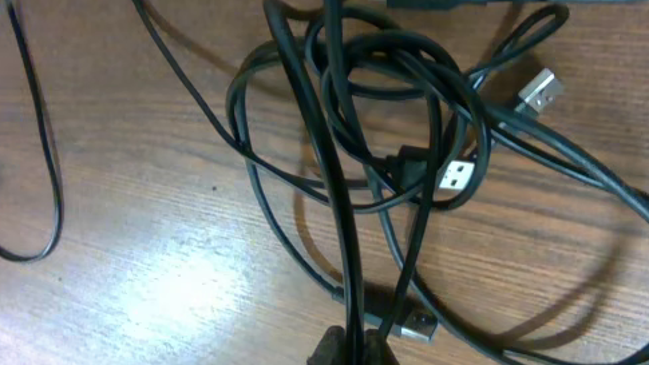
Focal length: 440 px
nearer the camera? the spot at pixel column 173, row 318 or the spot at pixel column 376, row 62
spot at pixel column 376, row 62
nearer the camera? the spot at pixel column 328, row 352 or the spot at pixel column 570, row 157
spot at pixel column 328, row 352
nearer the camera? the spot at pixel column 36, row 235 or the spot at pixel column 521, row 8
spot at pixel column 521, row 8
What distance separates the spot at pixel column 260, row 194 from the camera, in centimeters? A rough figure will do. Leave out the unit.
22
How much is the distance from the spot at pixel column 328, row 352 to the spot at pixel column 173, row 318, in centimeters? A rough figure will do. Leave out the unit.
22
Kindly provide the distance between the spot at pixel column 376, row 62 and the spot at pixel column 521, row 8. [centimeters] A rough figure will do. Leave out the unit.
6
